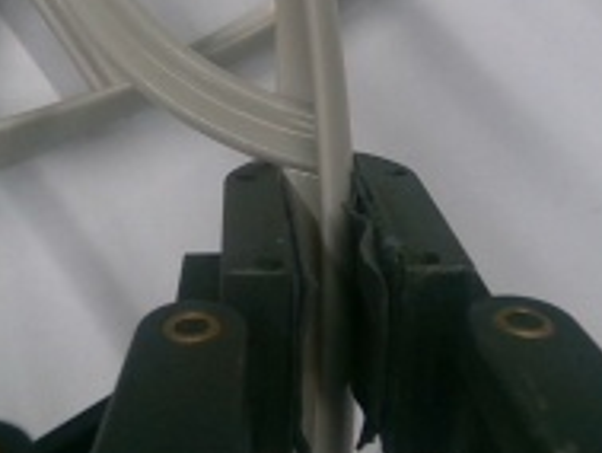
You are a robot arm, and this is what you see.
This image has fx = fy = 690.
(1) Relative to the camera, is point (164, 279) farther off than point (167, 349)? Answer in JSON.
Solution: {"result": true}
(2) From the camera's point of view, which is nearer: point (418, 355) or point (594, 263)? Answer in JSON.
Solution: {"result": "point (418, 355)"}
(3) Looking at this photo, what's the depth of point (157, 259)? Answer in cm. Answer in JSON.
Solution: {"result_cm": 16.2}
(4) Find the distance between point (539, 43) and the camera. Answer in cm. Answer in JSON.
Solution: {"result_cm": 18.6}
